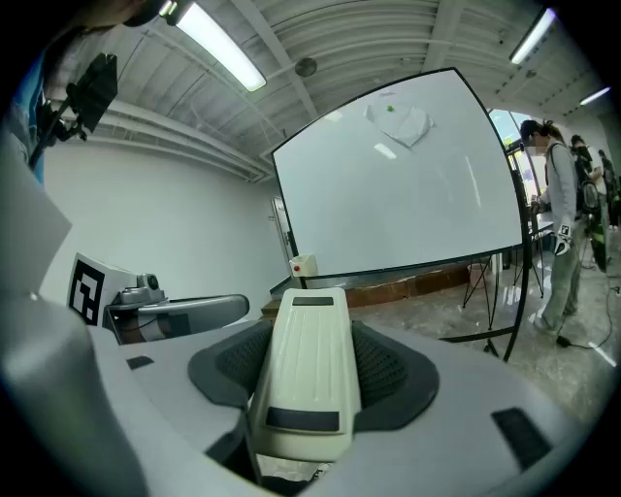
depth check: the point at x=245, y=153 vs the whiteboard at pixel x=398, y=193, which is farther
the point at x=245, y=153
depth check: the point at x=332, y=199 vs the point at x=310, y=263, which is farther
the point at x=310, y=263
depth check: the point at x=310, y=279 vs the point at x=253, y=230, which is farther
the point at x=253, y=230
The point at x=328, y=203 — depth? Roughly is fine. Say it as you would aloud.
five hundred ninety-seven millimetres
Depth reading at the point at x=316, y=145? Roughly is fine. Say it as you would aloud.
five hundred forty-seven millimetres
